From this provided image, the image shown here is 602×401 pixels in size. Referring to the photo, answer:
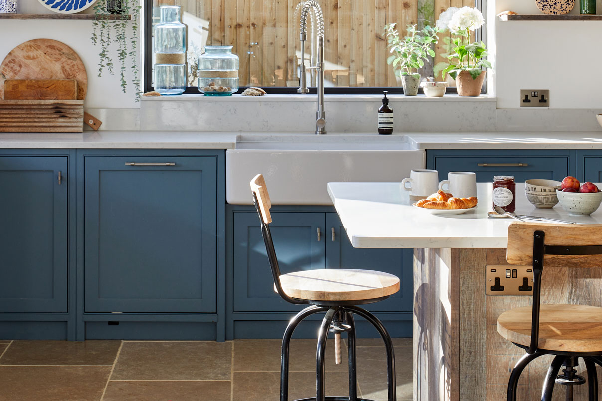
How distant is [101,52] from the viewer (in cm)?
456

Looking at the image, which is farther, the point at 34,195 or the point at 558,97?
the point at 558,97

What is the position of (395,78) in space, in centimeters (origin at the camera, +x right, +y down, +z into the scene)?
(49, -64, 489)

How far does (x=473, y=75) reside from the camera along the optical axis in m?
4.71

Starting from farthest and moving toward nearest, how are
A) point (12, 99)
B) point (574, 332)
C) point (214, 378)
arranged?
point (12, 99) → point (214, 378) → point (574, 332)

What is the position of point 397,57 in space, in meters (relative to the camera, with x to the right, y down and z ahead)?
(0.49, -0.73, 4.77)

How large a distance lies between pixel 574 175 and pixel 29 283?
2.46m

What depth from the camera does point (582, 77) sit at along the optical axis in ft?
15.7

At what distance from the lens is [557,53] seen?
4.75 meters

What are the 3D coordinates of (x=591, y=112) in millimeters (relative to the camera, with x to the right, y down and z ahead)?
(1467, -445, 4791)

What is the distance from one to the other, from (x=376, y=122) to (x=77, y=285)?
1.70 meters

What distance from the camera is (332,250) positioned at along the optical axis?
4119 mm

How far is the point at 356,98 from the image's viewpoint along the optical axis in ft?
15.3

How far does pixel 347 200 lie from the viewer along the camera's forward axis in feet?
8.96

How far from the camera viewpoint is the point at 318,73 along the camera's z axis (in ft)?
14.7

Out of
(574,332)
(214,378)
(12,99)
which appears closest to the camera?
(574,332)

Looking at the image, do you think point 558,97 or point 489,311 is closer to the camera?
point 489,311

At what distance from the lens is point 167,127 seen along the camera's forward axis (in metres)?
4.61

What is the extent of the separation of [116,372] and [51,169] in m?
0.93

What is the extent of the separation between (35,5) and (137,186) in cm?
119

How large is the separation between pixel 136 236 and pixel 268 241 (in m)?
1.61

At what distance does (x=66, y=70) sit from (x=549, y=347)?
10.3 feet

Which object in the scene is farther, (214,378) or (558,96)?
(558,96)
